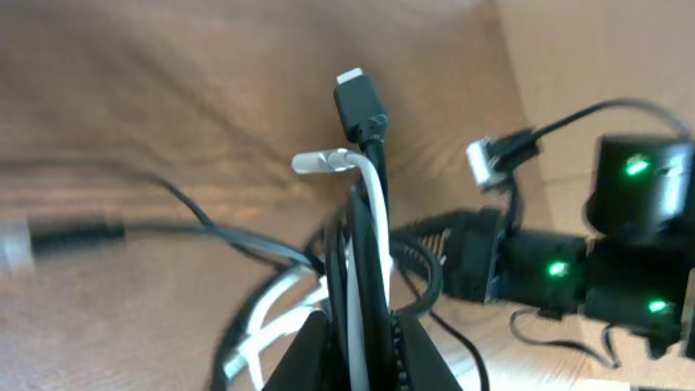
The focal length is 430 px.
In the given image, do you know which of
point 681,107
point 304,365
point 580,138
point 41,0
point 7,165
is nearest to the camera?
point 304,365

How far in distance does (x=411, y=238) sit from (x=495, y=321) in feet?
1.250

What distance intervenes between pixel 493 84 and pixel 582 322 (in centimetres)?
50.5

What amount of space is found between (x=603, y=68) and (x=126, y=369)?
835 mm

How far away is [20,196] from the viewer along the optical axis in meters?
0.288

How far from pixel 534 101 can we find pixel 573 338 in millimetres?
469

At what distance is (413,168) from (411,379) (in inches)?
20.53

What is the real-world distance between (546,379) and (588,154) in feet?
1.349

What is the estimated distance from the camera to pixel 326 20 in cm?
51.4

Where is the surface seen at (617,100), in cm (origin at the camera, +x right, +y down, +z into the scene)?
(48.2, -17.0, 74.3)

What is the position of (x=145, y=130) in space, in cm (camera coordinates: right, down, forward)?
(-16.1, -5.2, 34.9)

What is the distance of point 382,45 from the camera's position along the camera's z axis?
0.581m

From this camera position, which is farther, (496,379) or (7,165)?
(496,379)

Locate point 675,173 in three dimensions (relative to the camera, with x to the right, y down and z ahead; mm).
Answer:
(179, -12, 226)

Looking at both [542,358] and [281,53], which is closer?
[281,53]

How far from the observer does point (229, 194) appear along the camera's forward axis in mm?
389

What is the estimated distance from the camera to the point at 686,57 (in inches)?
26.24

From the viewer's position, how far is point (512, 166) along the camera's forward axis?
319 millimetres

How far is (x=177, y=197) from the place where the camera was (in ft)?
1.172

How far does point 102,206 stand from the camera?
319 mm

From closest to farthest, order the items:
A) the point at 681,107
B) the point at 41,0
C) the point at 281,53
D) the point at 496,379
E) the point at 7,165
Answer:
the point at 7,165, the point at 41,0, the point at 281,53, the point at 496,379, the point at 681,107

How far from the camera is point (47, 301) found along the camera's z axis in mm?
287

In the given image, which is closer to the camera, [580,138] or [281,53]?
[281,53]
